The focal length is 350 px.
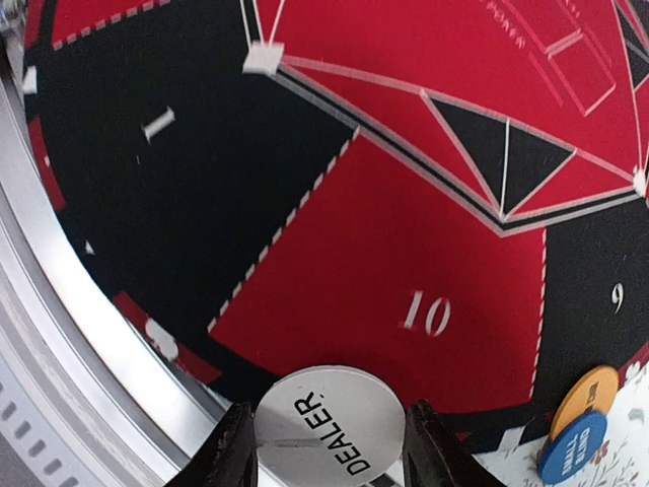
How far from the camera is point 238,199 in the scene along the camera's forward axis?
11.2 cm

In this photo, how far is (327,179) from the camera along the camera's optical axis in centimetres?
11.6

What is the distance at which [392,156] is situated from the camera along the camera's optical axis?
118mm

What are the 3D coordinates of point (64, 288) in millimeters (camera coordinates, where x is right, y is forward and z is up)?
(-100, 105, -18)

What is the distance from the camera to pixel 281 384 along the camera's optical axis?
0.087 m

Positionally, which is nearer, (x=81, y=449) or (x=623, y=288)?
(x=81, y=449)

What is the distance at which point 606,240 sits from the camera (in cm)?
13.1

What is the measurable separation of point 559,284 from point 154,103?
7.05 inches

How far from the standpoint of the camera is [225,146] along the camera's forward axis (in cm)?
11.2

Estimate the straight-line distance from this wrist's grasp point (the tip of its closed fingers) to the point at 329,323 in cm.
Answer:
3.3

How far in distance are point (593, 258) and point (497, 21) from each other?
12.0 centimetres

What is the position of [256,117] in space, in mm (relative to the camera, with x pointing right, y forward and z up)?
(-24, 113, 43)

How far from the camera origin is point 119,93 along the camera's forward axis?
0.107 metres

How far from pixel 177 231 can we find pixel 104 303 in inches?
1.59

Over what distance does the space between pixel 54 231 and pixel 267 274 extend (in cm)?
8.7

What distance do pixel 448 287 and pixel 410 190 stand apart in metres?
0.038

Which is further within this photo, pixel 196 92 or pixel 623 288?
pixel 623 288

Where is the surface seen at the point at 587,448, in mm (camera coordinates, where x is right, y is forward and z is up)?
(140, 125, -112)

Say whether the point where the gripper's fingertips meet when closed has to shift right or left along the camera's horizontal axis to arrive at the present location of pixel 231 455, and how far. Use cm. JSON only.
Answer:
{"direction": "left", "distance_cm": 2.3}

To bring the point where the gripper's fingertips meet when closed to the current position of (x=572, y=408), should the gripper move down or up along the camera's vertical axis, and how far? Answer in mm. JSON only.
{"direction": "down", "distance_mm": 27}

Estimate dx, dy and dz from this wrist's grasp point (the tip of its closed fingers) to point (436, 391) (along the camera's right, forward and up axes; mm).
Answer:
(41, 26, -5)

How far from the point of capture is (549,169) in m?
0.127

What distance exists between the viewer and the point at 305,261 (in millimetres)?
114

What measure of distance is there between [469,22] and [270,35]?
0.287 feet

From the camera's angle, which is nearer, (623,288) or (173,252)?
(173,252)
